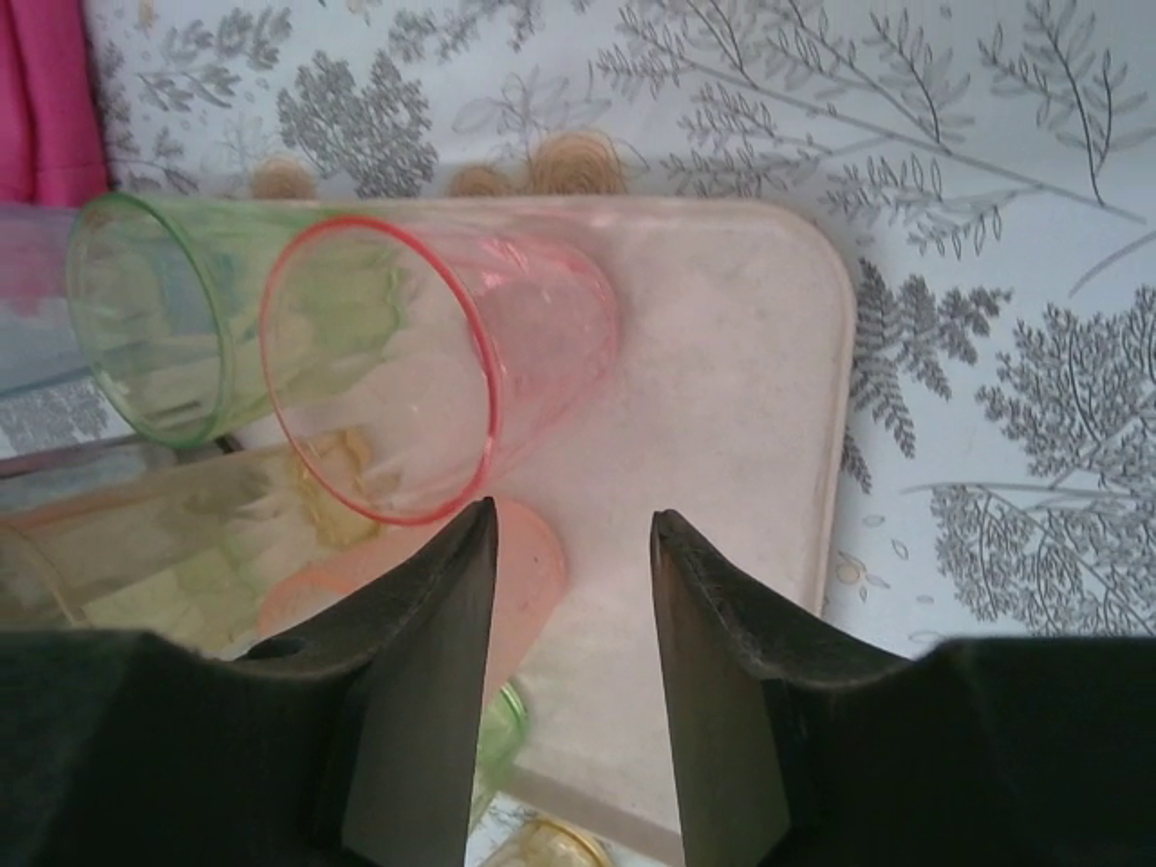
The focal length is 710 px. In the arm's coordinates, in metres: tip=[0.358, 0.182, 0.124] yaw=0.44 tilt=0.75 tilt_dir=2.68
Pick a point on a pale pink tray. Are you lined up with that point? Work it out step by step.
Pale pink tray: pixel (716, 419)
Where the gripper would land if lowered vertically: (736, 408)
Error right in the image ≈ -0.007 m
Error up in the image ≈ -0.006 m
Image right, in the arm's axes = (cos(yaw), sin(yaw)) = (cos(0.44), sin(0.44)) = (0.905, 0.426)
Image up, in the arm's axes = (-sin(yaw), cos(yaw)) = (-0.426, 0.905)
Move = error right × image right + error up × image up = -0.007 × (0.905, 0.426) + (-0.006) × (-0.426, 0.905) = (-0.004, -0.008) m
Goal = tip + move = (0.358, 0.182) + (-0.004, -0.008) = (0.354, 0.174) m
Length of the move = √((-0.004)² + (-0.008)²) = 0.009 m
Lined up (within 0.02 m)? 0.009 < 0.02, so yes
